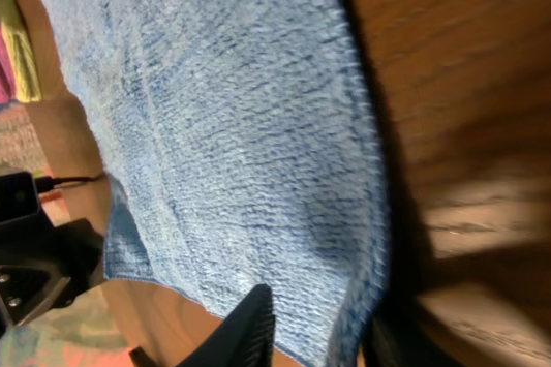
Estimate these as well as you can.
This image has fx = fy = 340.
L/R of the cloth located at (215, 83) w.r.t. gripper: left
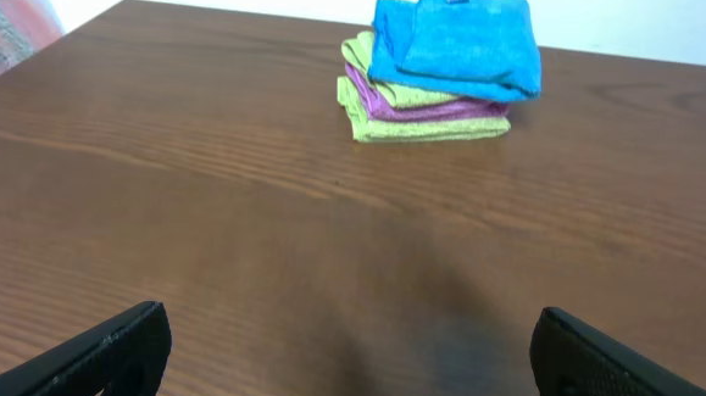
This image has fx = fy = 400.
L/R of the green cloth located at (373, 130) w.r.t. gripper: right
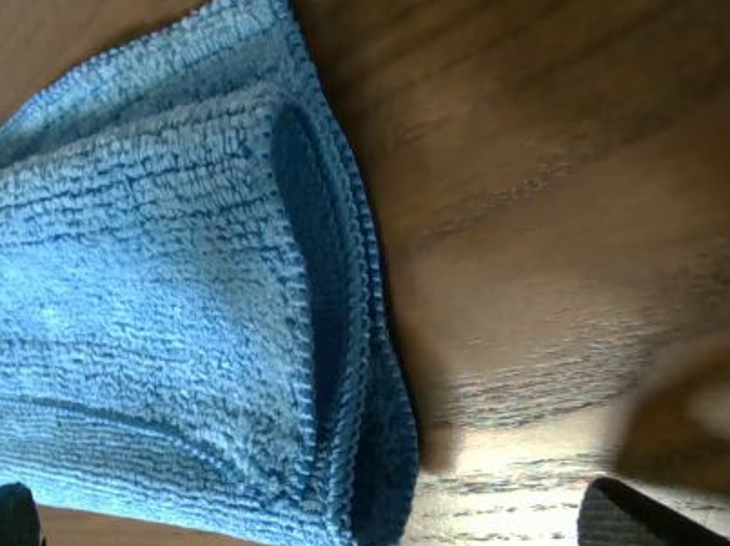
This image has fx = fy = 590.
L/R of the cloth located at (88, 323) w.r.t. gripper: left
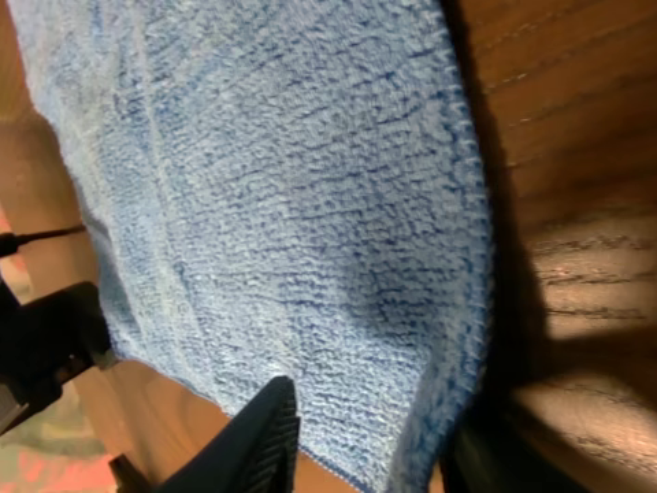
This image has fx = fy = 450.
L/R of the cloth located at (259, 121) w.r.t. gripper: left
